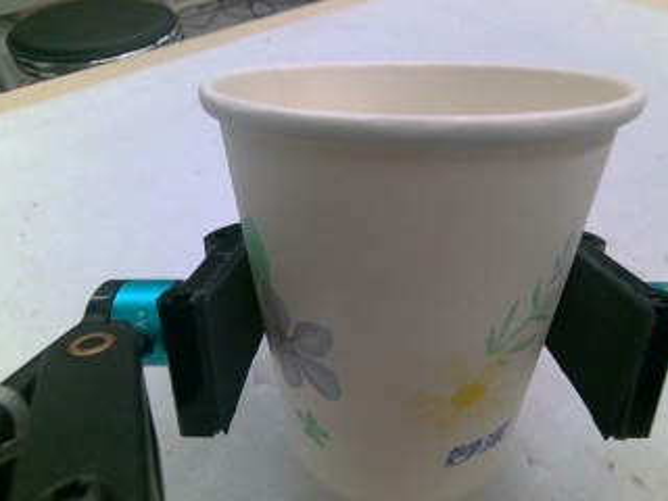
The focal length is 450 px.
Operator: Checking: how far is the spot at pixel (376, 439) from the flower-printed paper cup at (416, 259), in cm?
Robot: 4 cm
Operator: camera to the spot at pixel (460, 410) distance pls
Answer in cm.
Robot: 7 cm
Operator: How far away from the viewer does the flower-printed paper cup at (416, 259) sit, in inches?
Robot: 2 in
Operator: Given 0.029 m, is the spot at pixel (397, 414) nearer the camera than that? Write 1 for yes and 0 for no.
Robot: 0
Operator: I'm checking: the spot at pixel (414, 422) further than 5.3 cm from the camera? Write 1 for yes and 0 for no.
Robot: 1
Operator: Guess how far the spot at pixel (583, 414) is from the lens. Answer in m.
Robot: 0.12 m
